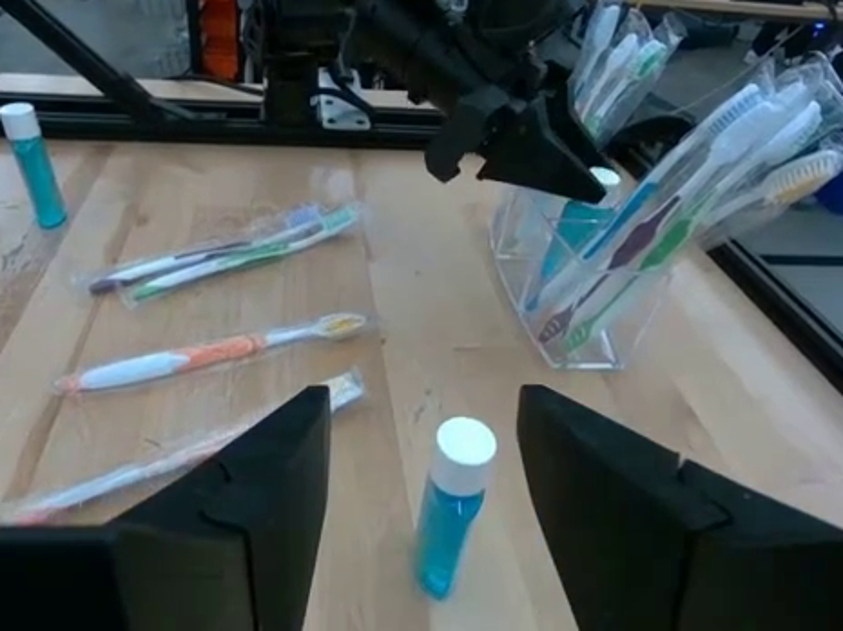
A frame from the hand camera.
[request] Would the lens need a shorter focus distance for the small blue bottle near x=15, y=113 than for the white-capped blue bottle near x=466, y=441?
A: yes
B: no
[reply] B
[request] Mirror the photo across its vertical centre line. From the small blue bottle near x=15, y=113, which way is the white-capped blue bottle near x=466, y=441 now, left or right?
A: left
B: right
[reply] A
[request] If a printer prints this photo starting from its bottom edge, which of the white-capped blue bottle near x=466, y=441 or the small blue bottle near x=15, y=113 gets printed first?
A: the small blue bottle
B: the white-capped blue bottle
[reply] B
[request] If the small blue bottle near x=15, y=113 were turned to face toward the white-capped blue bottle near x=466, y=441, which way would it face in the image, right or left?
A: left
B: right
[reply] B
